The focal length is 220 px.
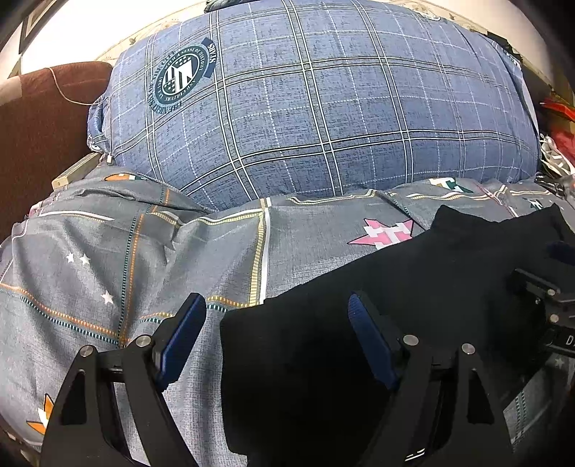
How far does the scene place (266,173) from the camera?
36.8cm

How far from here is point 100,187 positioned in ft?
0.939

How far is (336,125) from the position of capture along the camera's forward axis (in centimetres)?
33.1

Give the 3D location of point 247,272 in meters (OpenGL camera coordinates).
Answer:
(-0.031, -0.039, -0.232)

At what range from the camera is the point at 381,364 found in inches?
2.70

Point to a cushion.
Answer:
[39, 118]

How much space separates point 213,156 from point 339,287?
0.310 meters

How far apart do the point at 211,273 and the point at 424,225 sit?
0.875 ft

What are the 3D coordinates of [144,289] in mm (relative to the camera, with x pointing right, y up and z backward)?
(-168, -69, -240)

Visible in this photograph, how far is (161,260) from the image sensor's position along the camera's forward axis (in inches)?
11.14

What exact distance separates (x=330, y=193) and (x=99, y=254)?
1.262 ft

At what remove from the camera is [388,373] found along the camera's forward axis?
0.062m

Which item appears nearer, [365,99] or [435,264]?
[435,264]

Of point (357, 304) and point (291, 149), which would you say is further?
point (291, 149)

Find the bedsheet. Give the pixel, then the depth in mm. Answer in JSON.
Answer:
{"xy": [107, 251], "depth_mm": 229}

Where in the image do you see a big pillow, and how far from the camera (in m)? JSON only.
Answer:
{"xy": [316, 100], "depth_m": 0.319}

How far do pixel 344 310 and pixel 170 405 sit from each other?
0.156 m

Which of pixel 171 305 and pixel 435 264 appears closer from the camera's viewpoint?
pixel 435 264

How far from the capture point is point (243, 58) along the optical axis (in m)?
0.299

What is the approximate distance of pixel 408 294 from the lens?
13.2cm
